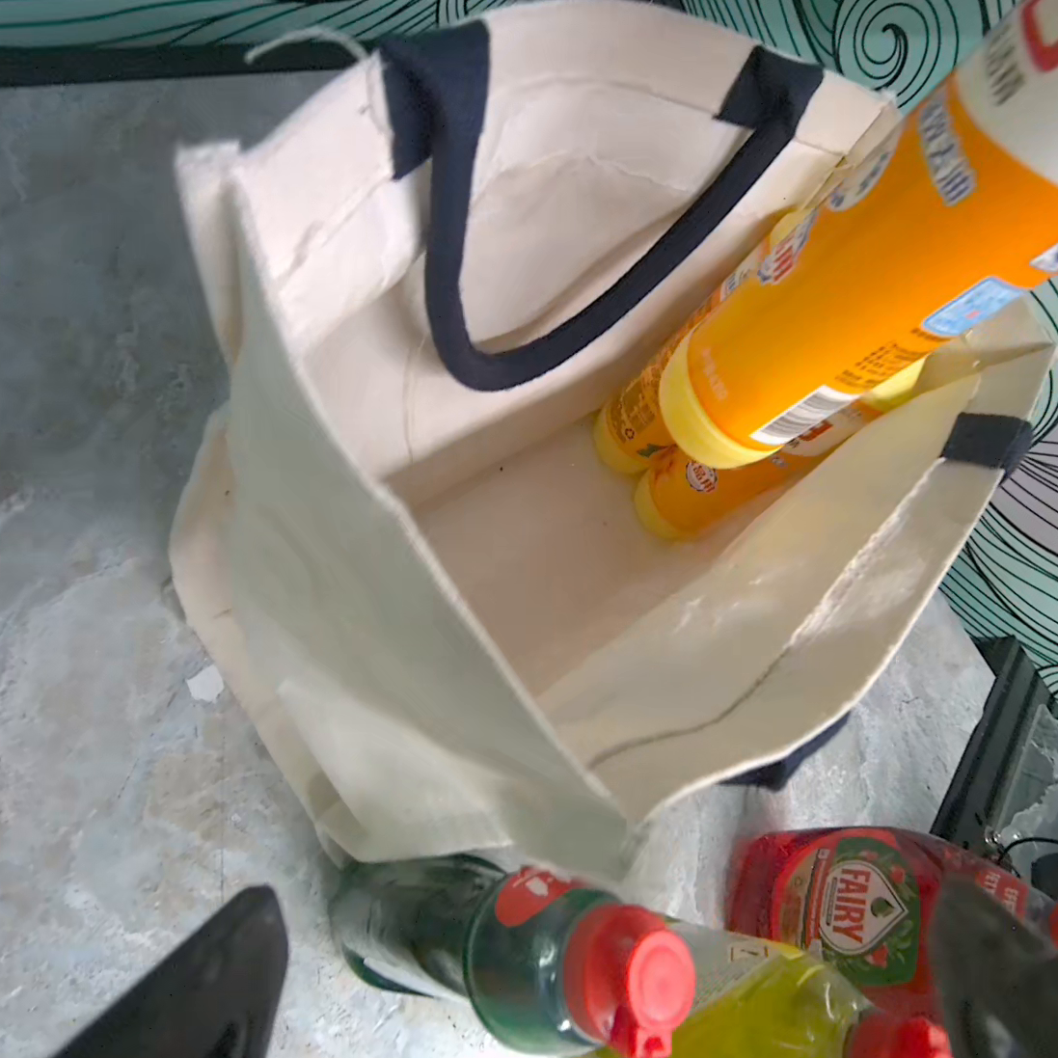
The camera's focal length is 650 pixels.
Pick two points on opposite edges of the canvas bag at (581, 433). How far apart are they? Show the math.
Physical size ≈ 17.8 cm
Endpoints: (339, 75), (793, 746)
Size in the image = √((793 − 339)² + (746 − 75)²) = 810 px
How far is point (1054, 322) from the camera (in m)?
0.562
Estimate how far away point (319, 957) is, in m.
0.292
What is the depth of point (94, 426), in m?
0.313
